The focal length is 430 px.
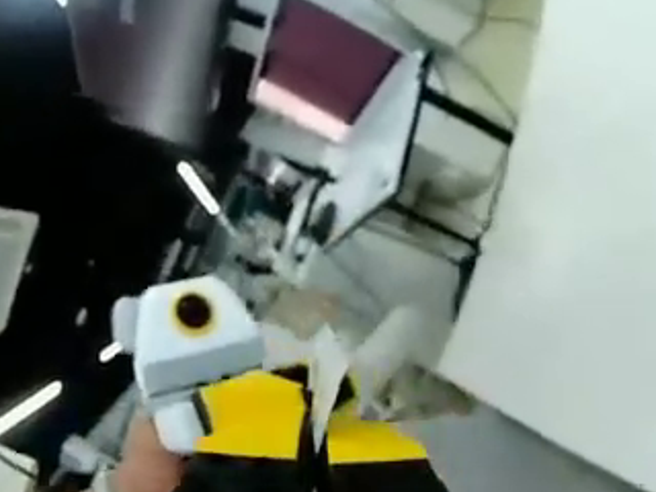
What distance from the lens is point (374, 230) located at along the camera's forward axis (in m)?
1.740

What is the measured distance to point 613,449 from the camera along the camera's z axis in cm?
20.7

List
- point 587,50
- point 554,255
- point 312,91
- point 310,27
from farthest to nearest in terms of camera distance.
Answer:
point 312,91 > point 310,27 > point 587,50 > point 554,255

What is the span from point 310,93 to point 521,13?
2.371 meters

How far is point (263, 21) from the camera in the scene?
2.445 ft

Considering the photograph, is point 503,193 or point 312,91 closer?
point 503,193

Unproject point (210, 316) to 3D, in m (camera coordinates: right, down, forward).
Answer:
(-0.067, 0.042, 0.243)

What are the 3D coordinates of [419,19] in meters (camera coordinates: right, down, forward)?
(0.775, -1.847, 3.179)

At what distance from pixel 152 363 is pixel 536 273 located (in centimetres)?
33.4

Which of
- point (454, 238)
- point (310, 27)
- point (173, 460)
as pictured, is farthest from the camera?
point (454, 238)

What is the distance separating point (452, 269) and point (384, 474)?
182.0 cm

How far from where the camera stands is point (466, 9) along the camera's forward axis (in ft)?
10.013

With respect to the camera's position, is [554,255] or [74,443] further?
[74,443]

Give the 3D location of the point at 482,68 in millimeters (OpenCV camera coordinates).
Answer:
(1123, -1243, 2784)

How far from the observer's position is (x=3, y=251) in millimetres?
2127

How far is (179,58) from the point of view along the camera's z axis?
691 millimetres

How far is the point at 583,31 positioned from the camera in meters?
0.411

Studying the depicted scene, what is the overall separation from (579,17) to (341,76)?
413 mm

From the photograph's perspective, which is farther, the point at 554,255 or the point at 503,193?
the point at 503,193

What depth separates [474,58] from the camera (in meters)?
3.025

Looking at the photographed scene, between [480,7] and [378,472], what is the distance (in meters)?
3.777

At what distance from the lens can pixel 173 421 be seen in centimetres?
17.0

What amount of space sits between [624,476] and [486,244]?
0.336 m
